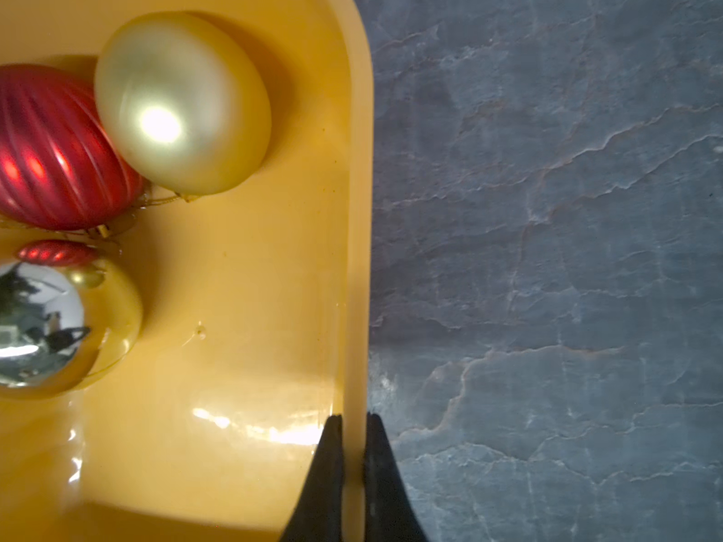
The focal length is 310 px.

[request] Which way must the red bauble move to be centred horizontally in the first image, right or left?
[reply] right
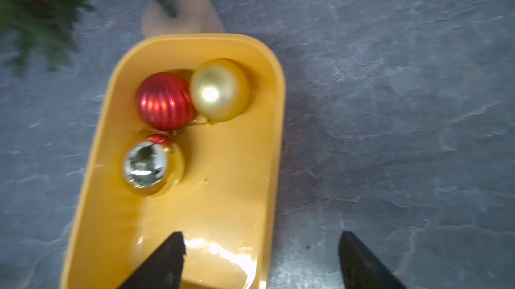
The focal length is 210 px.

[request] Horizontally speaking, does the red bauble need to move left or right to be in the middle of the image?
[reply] right
